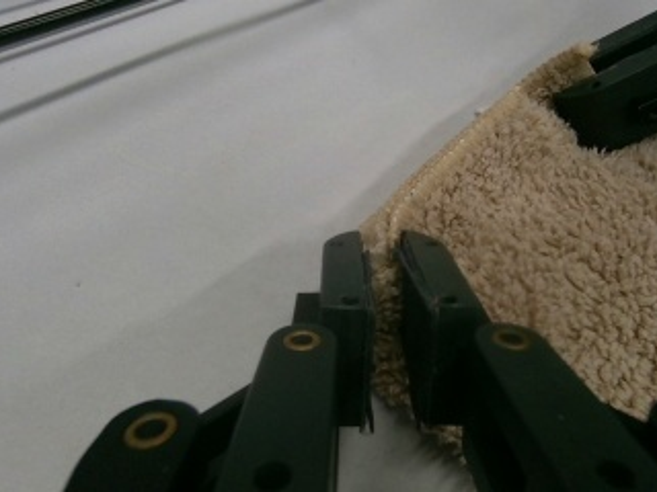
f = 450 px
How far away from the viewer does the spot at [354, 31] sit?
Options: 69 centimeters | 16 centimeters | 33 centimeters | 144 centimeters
16 centimeters
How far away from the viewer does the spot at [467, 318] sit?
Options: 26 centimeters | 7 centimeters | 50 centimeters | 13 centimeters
7 centimeters
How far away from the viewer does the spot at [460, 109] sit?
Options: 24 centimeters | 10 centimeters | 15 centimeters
15 centimeters
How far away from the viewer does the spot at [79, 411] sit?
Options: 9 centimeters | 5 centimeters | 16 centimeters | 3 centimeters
9 centimeters
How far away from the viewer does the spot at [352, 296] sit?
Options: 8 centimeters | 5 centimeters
8 centimeters
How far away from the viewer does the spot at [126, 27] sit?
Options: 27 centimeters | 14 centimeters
14 centimeters
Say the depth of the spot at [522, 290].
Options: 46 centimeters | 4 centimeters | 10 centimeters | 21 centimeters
10 centimeters
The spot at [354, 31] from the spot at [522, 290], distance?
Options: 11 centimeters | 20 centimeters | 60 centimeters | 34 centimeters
11 centimeters
